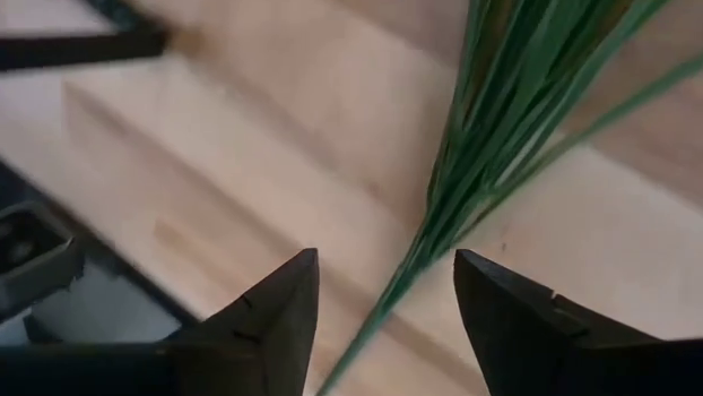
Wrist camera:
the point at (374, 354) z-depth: 15.6 cm.
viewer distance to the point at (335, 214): 13.5 cm.
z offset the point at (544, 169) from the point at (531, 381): 2.9 cm.
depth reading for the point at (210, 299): 19.7 cm.
